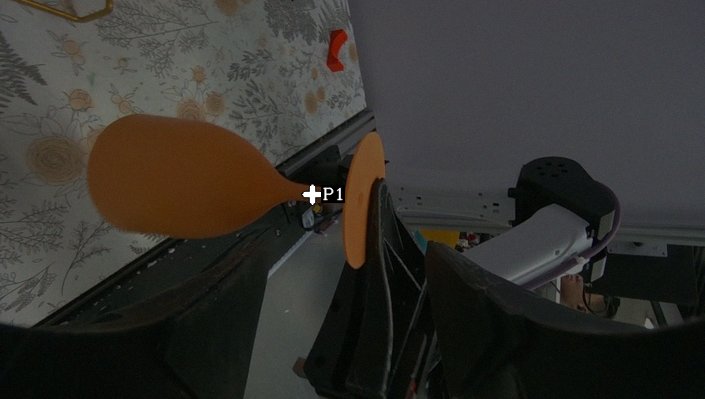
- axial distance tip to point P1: 6 centimetres
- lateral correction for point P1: Left
